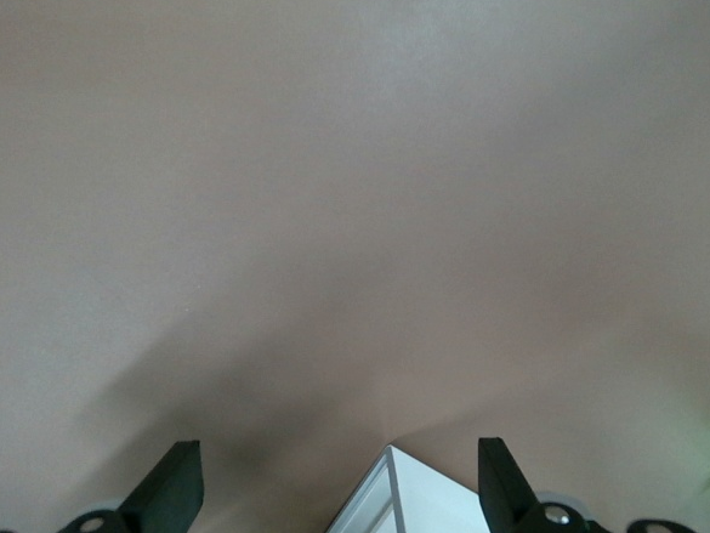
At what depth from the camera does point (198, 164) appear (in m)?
0.468

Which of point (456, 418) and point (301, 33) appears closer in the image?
point (301, 33)

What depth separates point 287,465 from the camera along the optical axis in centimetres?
54.2

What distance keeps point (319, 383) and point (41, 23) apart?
0.436 m

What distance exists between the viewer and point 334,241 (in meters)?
0.487

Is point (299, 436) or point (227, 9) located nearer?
point (227, 9)

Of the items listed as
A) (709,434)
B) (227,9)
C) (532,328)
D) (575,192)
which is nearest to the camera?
(227,9)

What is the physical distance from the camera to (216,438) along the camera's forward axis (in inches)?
20.98

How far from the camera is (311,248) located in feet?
1.603

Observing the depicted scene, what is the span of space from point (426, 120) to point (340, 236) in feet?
0.469

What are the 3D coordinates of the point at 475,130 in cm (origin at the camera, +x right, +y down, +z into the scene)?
(12.0, -13.5, 46.5)

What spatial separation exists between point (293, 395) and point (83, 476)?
261 mm

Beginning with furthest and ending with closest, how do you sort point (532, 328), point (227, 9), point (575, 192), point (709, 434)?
1. point (709, 434)
2. point (532, 328)
3. point (575, 192)
4. point (227, 9)

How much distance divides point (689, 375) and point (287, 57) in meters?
0.564

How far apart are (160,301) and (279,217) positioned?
0.155 metres

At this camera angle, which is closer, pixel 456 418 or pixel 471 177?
pixel 471 177

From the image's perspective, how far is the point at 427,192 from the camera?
0.478 metres

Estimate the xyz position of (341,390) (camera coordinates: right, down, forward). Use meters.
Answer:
(-0.015, 0.138, 0.523)

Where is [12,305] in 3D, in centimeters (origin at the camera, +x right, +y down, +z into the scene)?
(-35.4, 4.0, 49.4)

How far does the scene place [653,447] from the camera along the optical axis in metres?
0.547

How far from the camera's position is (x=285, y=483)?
547 millimetres

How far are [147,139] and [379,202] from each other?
23.4 centimetres

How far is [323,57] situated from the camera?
449 millimetres
